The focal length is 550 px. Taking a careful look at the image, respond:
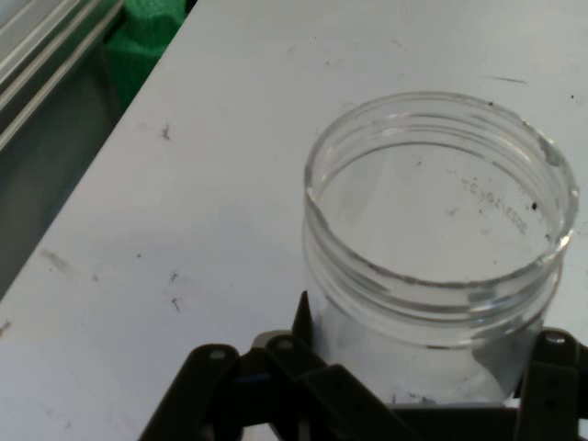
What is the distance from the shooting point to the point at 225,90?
460mm

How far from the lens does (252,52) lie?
49.5cm

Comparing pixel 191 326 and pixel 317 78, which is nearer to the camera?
pixel 191 326

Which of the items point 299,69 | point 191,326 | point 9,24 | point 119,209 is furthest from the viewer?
point 9,24

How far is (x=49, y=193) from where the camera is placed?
2.269 ft

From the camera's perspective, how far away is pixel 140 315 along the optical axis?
0.32 meters

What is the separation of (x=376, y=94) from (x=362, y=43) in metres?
0.07

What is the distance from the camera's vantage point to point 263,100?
453 mm

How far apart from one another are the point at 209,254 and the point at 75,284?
8.0cm

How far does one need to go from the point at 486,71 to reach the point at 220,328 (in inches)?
12.93

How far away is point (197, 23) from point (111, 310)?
311 mm

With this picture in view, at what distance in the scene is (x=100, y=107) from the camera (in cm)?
76.4

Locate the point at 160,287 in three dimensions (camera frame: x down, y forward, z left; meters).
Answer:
(0.039, 0.334, 0.080)

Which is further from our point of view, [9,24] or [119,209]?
[9,24]

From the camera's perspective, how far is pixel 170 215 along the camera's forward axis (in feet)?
1.22

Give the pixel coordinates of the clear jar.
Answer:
(441, 266)

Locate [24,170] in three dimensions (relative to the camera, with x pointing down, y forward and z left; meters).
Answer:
(-0.057, 0.631, 0.303)

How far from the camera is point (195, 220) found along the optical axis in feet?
1.21
